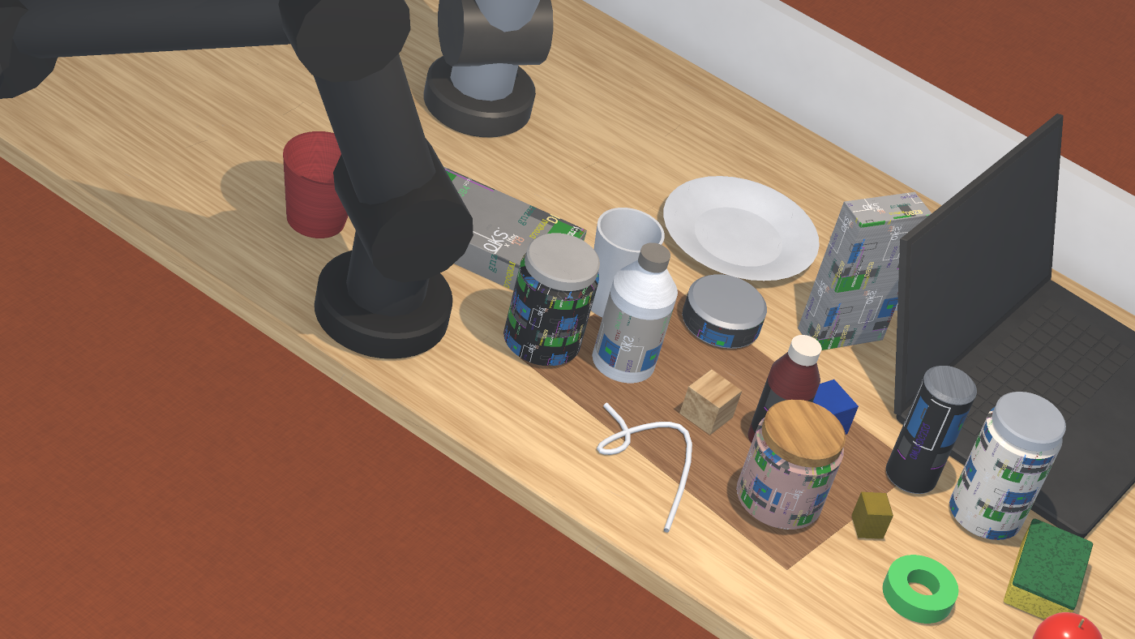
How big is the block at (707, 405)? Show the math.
Real size ≈ 5.4 cm
Opposite edges: (694, 424), (726, 379)
Apparent size = √((726 − 694)² + (424 − 379)²) = 55 px
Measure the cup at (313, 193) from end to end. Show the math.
Real size ≈ 11.1 cm
Opposite edges: (307, 132), (319, 238)
Apparent size = √((319 − 307)² + (238 − 132)²) = 107 px
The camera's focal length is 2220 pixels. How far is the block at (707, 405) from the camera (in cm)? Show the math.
Depth = focal length × real size ÷ apparent size = 2220 × 5.4 ÷ 55 = 218.0 cm
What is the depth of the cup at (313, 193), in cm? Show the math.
Depth = focal length × real size ÷ apparent size = 2220 × 11.1 ÷ 107 = 230.3 cm
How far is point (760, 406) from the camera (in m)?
2.189
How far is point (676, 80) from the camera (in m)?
2.658
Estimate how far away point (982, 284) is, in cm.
234.5
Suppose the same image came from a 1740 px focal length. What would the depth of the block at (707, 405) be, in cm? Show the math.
Depth = focal length × real size ÷ apparent size = 1740 × 5.4 ÷ 55 = 170.8 cm
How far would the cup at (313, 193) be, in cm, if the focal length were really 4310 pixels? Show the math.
Depth = focal length × real size ÷ apparent size = 4310 × 11.1 ÷ 107 = 447.1 cm
